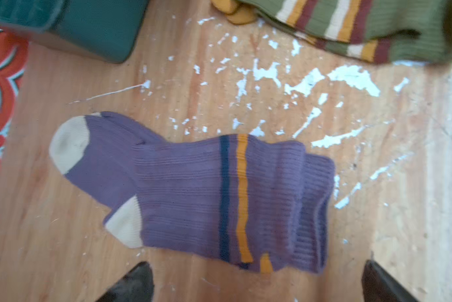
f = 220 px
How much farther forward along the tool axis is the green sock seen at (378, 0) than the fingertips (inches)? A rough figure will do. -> around 5 in
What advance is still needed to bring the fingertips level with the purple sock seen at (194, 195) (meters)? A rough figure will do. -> around 0.10 m
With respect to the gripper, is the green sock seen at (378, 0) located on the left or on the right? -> right
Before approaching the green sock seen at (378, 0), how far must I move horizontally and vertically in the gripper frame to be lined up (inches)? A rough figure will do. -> 4 in to the right / 4 in up
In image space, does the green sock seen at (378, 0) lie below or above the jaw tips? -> above
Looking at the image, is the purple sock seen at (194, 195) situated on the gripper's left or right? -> left
